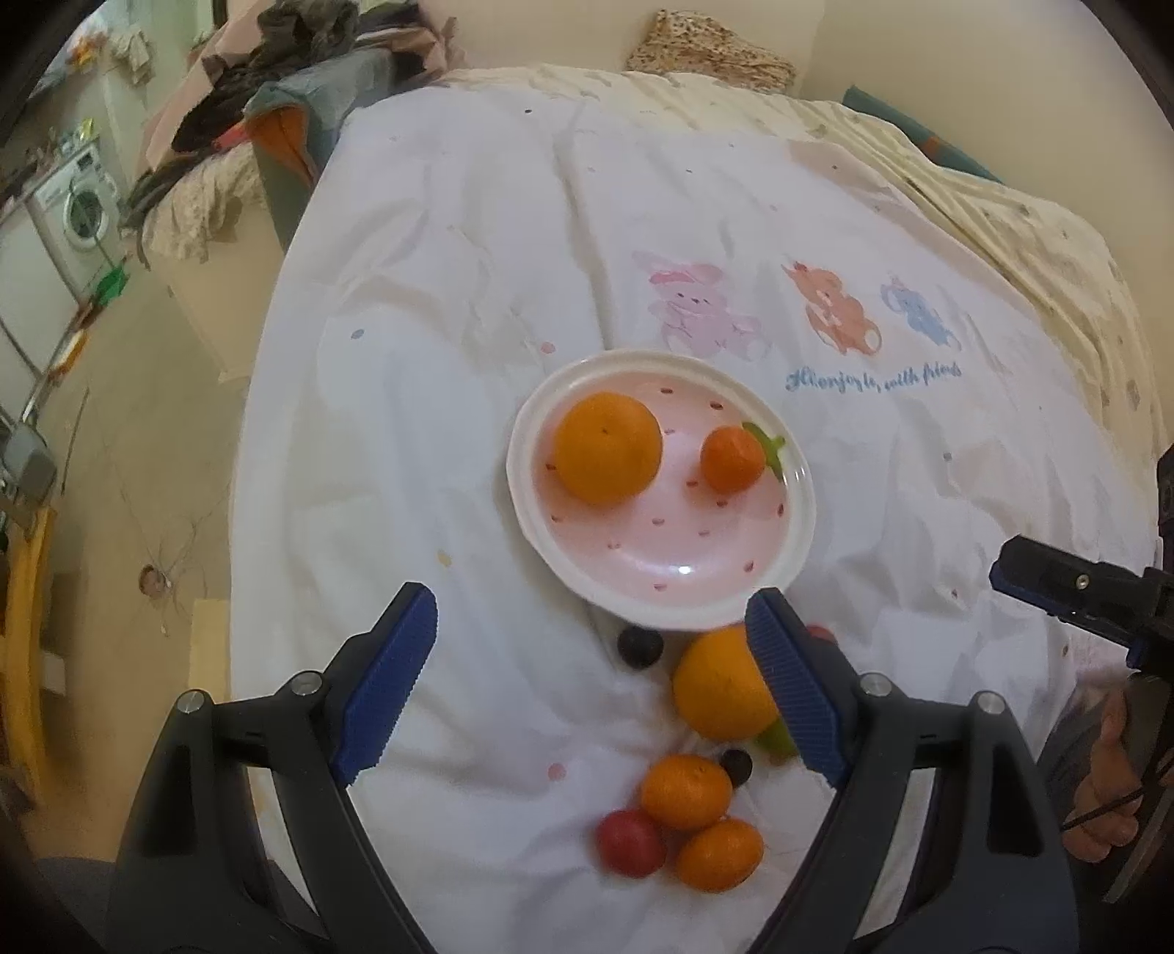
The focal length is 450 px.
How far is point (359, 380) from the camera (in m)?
0.267
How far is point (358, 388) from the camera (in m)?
0.264
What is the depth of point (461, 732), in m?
0.182
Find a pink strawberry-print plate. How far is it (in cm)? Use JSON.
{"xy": [682, 555], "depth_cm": 26.8}
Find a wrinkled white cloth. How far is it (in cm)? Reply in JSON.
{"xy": [478, 240], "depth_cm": 37.5}
